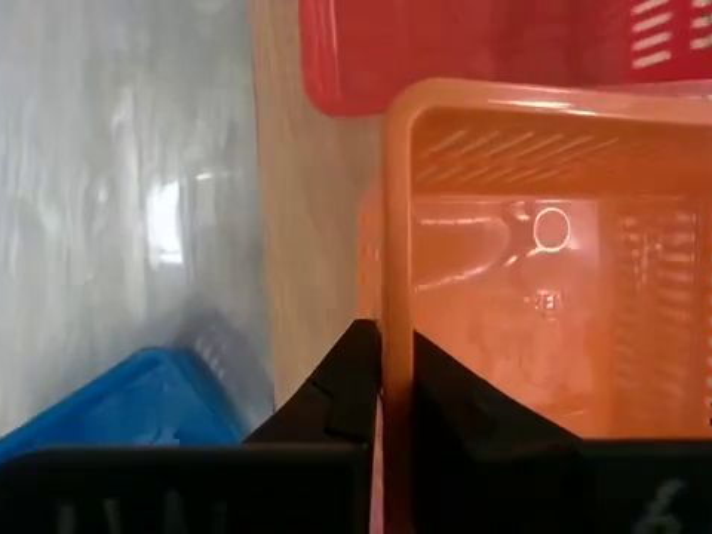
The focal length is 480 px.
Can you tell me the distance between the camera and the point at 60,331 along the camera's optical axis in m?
0.23

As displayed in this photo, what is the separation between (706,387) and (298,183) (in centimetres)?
17.2

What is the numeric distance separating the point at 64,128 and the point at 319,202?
0.13m

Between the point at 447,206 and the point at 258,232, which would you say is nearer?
the point at 447,206

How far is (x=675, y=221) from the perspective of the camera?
0.18m

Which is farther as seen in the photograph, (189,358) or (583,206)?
(189,358)

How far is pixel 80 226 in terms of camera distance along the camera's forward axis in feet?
0.75

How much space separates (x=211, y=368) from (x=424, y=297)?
5.08 inches

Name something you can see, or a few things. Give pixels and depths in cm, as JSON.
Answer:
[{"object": "red basket", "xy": [539, 52], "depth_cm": 21.8}, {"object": "orange basket", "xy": [568, 267], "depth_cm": 18.1}, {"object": "wooden board", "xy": [298, 223], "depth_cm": 20.6}]

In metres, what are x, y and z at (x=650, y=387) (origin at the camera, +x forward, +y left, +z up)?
(0.185, -0.112, -0.046)

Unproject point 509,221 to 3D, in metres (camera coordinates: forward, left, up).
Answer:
(0.174, -0.055, 0.016)

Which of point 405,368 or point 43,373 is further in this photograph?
point 43,373

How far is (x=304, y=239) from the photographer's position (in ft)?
0.68

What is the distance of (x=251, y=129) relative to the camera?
9.20 inches

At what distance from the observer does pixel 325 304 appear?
0.21 meters

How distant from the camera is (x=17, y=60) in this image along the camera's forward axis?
0.708 ft

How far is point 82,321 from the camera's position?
0.760ft

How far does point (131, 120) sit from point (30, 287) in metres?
0.09
